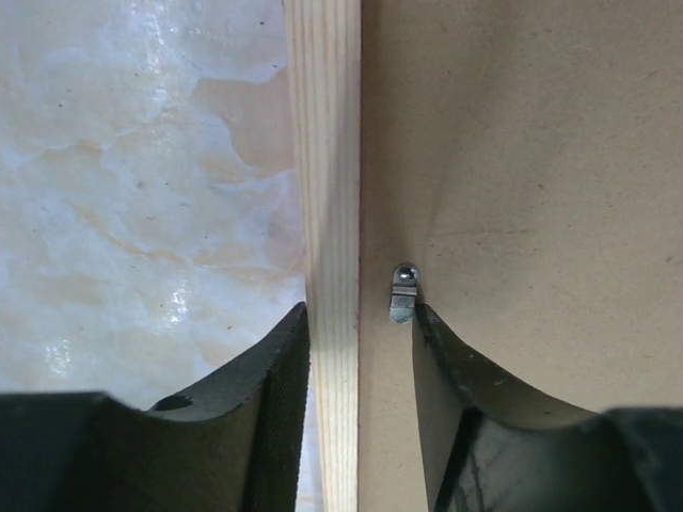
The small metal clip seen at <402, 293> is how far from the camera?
~156 mm
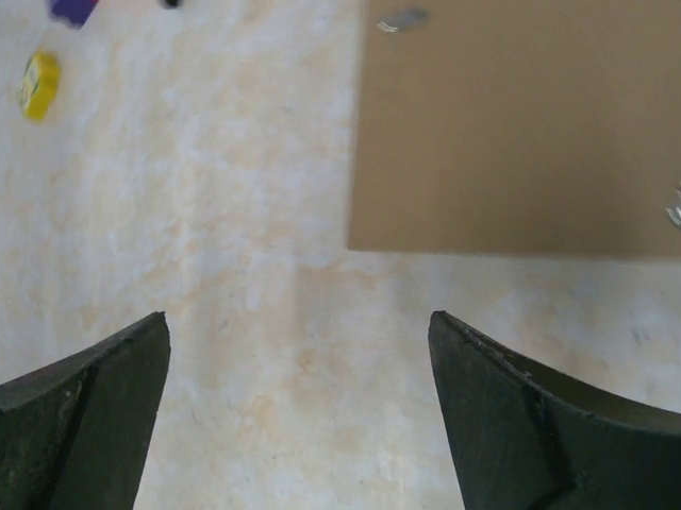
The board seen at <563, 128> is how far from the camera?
~191 mm
